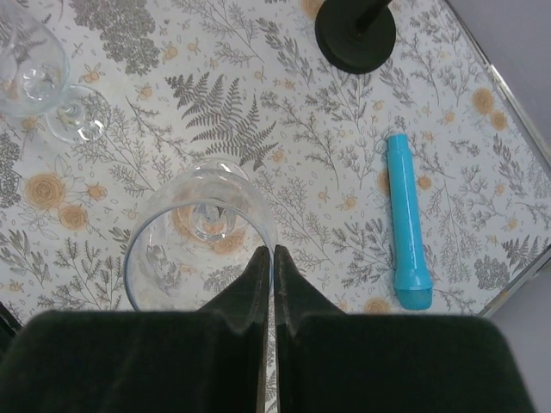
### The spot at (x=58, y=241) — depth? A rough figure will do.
0.38 meters.

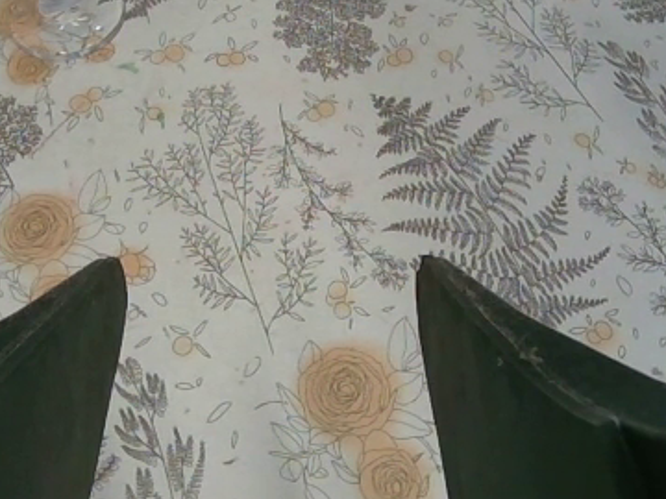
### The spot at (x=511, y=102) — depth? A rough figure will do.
0.41 meters.

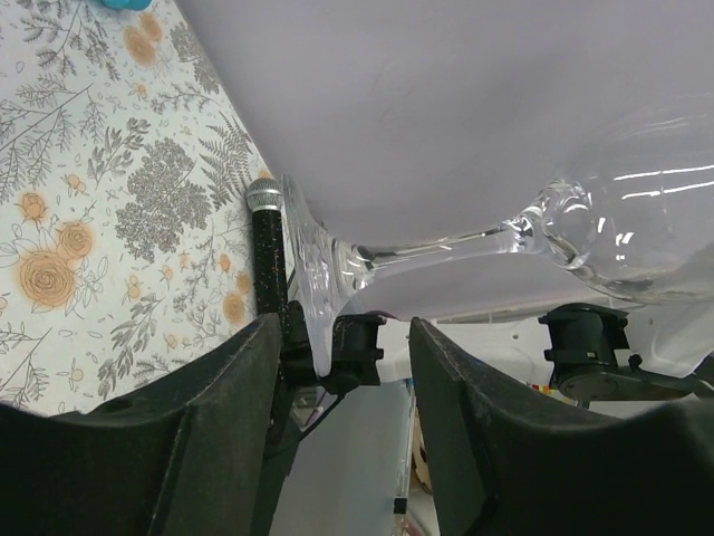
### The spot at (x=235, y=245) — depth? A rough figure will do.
0.56 meters.

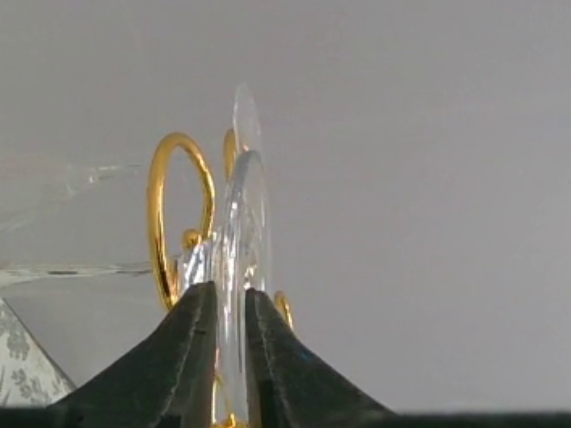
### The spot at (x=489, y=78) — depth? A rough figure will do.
0.51 meters.

